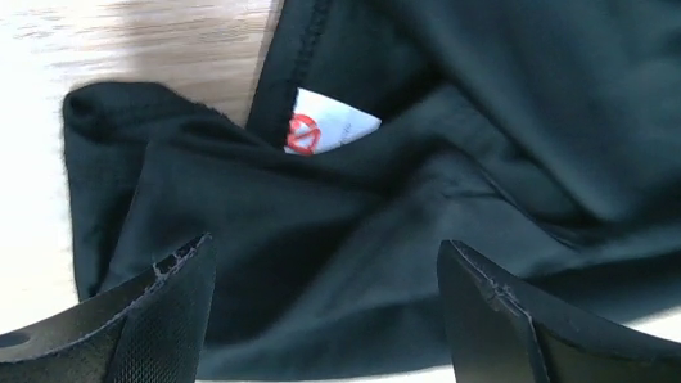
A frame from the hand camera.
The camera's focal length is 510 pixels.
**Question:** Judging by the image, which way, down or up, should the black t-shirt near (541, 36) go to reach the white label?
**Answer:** down

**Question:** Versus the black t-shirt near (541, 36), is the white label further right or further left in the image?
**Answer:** left

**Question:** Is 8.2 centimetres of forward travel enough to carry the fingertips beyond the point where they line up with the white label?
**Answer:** yes

